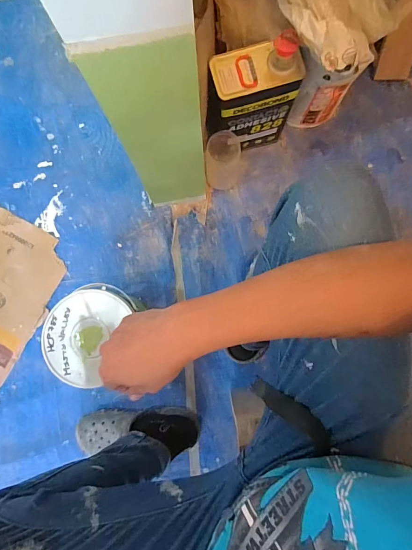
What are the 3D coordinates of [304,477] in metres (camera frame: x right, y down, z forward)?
(0.092, 0.189, 0.315)

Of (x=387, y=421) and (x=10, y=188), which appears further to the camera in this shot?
(x=10, y=188)

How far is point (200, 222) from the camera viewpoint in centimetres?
82.9

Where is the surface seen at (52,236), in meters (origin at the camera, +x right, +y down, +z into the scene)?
(-0.386, -0.097, 0.841)

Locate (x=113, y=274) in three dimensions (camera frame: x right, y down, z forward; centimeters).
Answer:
(-22.7, -0.2, 82.6)

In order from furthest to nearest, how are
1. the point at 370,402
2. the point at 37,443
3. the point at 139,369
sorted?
the point at 37,443, the point at 370,402, the point at 139,369

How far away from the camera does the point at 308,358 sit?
394mm

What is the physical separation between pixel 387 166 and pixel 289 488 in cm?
78.2

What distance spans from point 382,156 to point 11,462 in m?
1.15

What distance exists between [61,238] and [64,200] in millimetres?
97

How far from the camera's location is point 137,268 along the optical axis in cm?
82.8

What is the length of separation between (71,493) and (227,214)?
0.64 metres

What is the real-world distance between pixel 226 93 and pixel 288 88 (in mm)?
121

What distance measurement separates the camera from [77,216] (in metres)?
0.85

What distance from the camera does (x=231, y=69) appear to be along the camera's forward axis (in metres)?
0.61

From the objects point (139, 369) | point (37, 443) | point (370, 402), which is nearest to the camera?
point (139, 369)

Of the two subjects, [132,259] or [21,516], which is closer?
[21,516]

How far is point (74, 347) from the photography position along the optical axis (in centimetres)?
60.8

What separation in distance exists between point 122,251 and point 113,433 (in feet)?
1.37

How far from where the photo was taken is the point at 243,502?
1.120 ft

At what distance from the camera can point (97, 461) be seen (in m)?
0.53

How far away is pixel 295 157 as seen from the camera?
0.84 meters

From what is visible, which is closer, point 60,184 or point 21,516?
point 21,516
